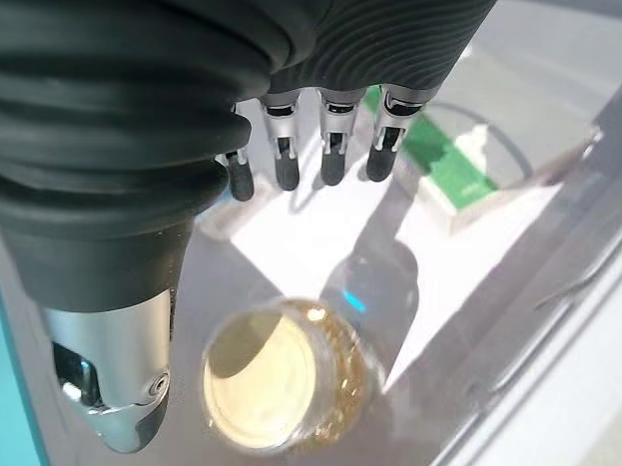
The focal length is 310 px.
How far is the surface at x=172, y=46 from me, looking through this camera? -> 43 millimeters, roughly.
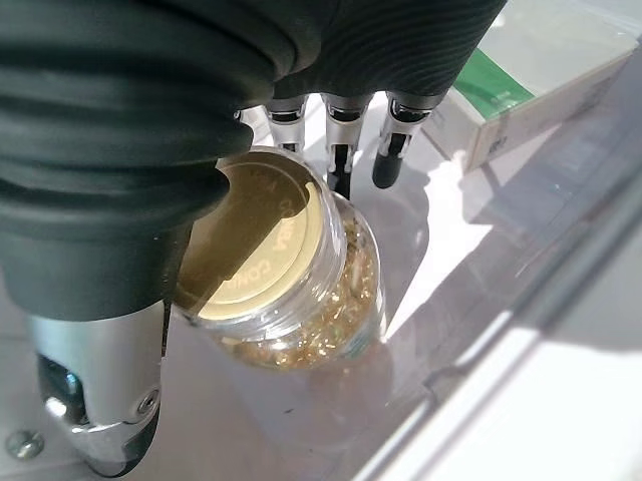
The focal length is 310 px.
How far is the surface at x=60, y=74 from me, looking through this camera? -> 36 millimeters, roughly.
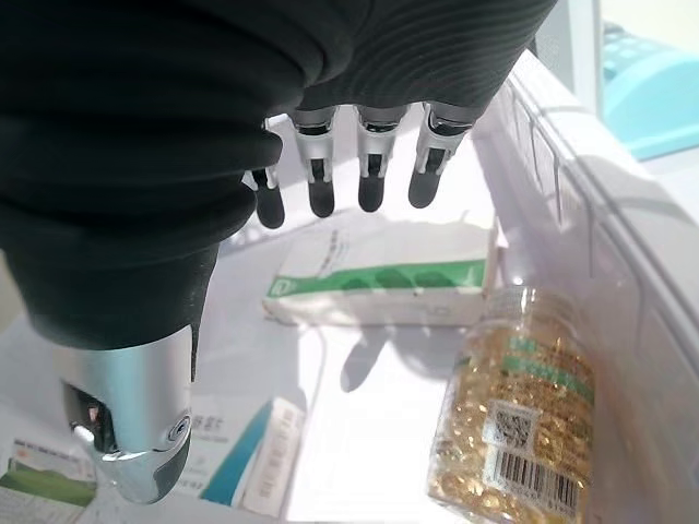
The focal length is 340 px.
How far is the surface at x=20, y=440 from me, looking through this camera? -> 272 millimeters, roughly.
